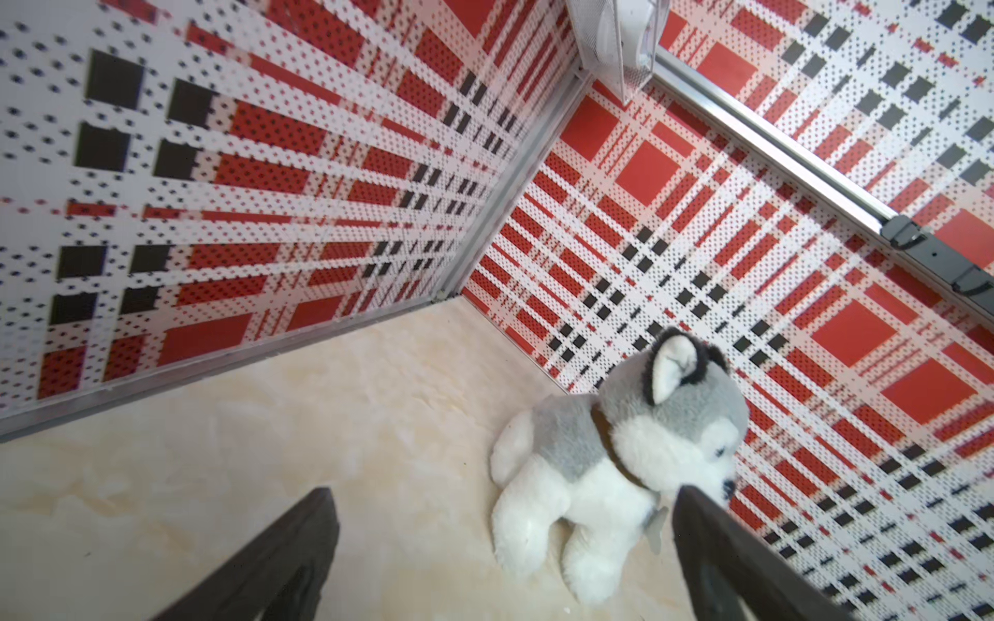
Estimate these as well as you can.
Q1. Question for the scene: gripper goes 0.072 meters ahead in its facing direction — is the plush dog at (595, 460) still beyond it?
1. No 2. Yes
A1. 2.

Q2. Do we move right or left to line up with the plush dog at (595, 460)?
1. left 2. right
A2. 2.

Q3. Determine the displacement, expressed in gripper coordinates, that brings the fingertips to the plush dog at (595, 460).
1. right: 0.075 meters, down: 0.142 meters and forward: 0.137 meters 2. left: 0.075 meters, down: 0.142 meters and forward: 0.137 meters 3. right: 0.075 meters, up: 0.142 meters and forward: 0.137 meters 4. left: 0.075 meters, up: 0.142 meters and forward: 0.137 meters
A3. 1.

